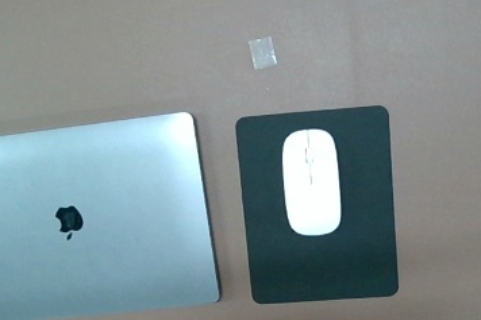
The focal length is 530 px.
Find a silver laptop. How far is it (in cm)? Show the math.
Pixel: (77, 219)
Endpoints: (61, 128), (85, 315)
Span in pixels = √((85 − 61)² + (315 − 128)²) = 189 px
Actual span ≈ 21.1 cm
Distance from the camera = focal length × actual span / span in pixels = 530 × 21.1 / 189 = 59.2 cm
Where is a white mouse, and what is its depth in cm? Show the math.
Pixel: (310, 157)
Endpoints: (308, 130), (314, 235)
Span in pixels = √((314 − 308)² + (235 − 130)²) = 105 px
Actual span ≈ 11.4 cm
Distance from the camera = focal length × actual span / span in pixels = 530 × 11.4 / 105 = 57.5 cm
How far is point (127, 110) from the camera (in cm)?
56.6
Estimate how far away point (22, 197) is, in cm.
57.5
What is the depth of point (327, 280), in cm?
58.2
